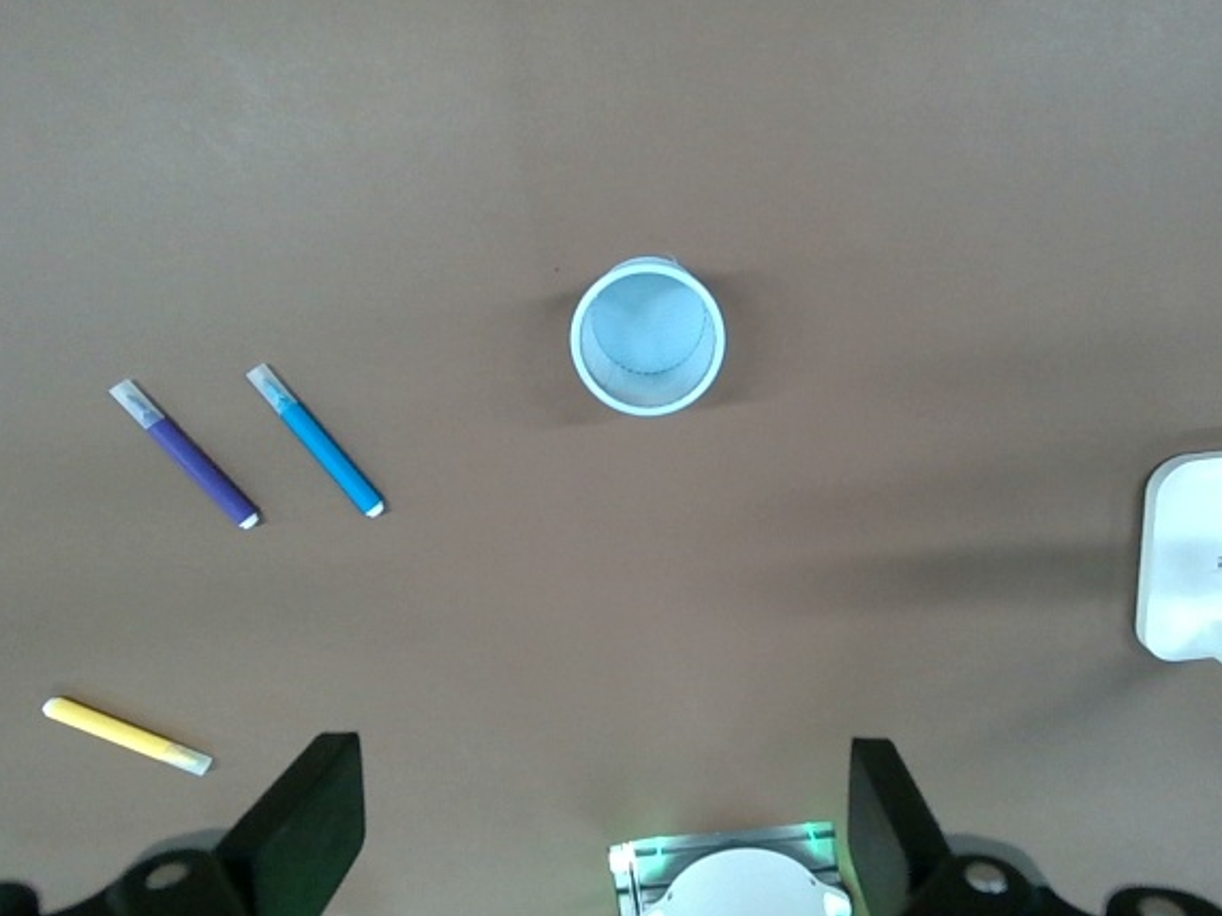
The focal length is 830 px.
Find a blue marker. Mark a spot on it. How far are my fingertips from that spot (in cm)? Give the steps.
Where the fingertips would meet: at (616, 758), depth: about 16.4 cm
Blue marker: at (287, 405), depth: about 58.5 cm
Forward = object depth - fingertip depth = 58.5 - 16.4 = 42.1 cm
Right of the fingertips: about -26.1 cm
Down from the fingertips: about -9.6 cm
Distance = sqrt(forward^2 + right^2 + down^2) = sqrt(42.1^2 + (-26.1)^2 + (-9.6)^2) = 50.5 cm
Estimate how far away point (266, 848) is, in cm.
11.3
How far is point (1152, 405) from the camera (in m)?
0.603
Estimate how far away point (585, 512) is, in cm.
62.1
